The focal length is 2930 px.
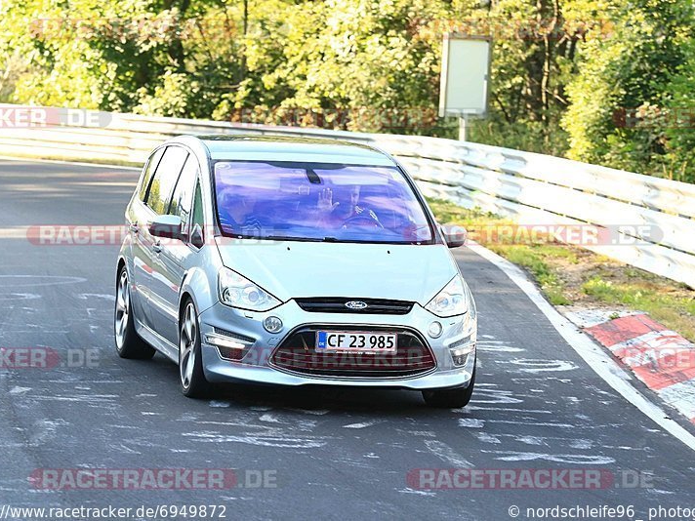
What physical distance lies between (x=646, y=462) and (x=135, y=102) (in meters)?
62.4

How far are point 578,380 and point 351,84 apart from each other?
46.9m

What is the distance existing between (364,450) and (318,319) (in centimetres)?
161

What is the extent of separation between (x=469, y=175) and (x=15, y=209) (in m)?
6.89

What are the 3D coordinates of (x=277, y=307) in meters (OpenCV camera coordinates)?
(-0.40, 0.27, 16.58)

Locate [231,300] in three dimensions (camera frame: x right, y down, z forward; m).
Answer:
(-0.66, 0.23, 16.83)

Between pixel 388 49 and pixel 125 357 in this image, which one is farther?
pixel 388 49

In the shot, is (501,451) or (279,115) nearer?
(501,451)

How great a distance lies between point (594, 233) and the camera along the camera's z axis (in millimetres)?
33462

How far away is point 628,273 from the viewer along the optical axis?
2985cm

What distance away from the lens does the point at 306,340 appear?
54.2 ft

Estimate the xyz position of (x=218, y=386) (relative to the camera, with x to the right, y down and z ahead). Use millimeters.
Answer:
(-772, 754, 17471)

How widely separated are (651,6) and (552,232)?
16.7 meters

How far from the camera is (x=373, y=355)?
1659 cm

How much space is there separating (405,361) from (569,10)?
46976 millimetres

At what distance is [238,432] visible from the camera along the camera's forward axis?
15.6 meters

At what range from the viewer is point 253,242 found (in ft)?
58.0

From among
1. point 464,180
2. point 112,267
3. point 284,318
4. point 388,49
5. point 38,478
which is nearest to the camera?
point 38,478

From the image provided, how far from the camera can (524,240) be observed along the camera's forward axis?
3534cm

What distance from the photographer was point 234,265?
17095 millimetres

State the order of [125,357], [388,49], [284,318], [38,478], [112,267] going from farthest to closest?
[388,49]
[112,267]
[125,357]
[284,318]
[38,478]

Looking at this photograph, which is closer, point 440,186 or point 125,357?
point 125,357

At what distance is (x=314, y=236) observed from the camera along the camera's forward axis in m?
17.9
